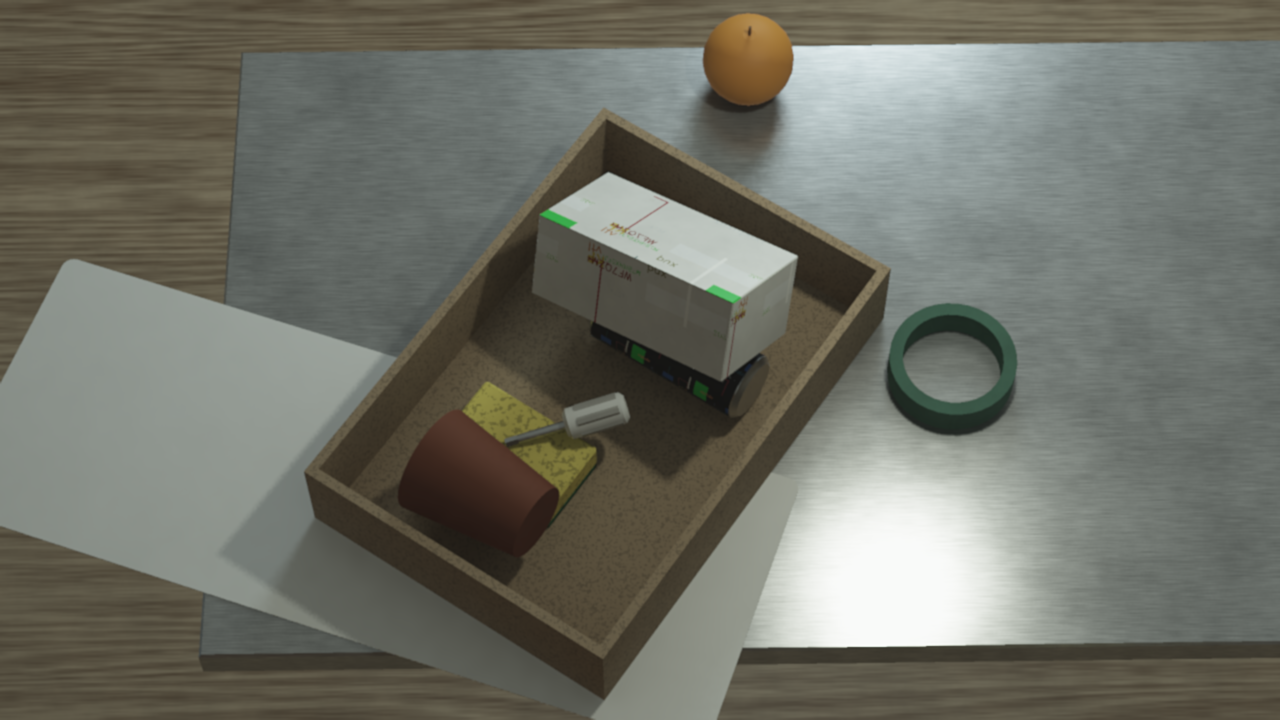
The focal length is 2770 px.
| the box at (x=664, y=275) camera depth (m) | 1.98 |
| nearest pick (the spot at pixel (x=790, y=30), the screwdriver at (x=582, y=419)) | screwdriver at (x=582, y=419) |
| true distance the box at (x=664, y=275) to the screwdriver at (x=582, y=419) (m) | 0.13 |
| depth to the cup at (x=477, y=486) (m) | 1.96 |
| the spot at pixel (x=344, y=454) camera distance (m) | 2.02 |
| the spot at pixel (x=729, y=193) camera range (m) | 2.11 |
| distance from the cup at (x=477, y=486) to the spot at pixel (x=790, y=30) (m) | 1.47 |
